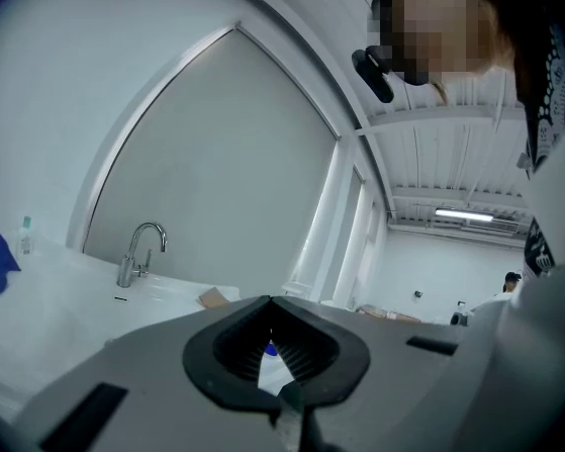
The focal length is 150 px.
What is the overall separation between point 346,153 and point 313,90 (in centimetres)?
76.8

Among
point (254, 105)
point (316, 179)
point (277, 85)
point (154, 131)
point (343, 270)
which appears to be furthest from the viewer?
point (343, 270)

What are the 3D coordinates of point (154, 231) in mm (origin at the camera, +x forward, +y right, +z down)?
(587, -610, 27)

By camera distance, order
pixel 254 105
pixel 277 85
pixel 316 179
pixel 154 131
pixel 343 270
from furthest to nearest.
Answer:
pixel 343 270
pixel 316 179
pixel 277 85
pixel 254 105
pixel 154 131

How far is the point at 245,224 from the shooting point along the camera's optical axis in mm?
969

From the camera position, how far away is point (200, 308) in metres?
0.511

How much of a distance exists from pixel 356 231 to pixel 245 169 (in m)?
2.065

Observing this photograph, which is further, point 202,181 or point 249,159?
point 249,159

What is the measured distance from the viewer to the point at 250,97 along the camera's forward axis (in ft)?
2.779

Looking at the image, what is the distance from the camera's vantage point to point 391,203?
3.047 m

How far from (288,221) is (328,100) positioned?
4.347ft

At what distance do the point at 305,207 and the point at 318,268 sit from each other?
587 millimetres

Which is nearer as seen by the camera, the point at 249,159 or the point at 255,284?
the point at 249,159

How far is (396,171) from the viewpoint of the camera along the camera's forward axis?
92.10 inches

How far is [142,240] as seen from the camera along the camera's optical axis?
547 mm

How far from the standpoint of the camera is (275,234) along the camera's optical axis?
118.0 cm

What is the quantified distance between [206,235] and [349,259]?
2131 mm

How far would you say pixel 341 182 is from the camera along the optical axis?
1.557 meters

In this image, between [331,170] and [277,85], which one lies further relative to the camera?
[331,170]

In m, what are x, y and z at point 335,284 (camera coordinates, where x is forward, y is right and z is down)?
(2.181, 0.797, 0.879)

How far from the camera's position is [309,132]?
1.335m

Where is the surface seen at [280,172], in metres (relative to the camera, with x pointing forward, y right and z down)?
(1.134, -0.012, -0.412)

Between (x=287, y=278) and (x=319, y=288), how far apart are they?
0.382 meters
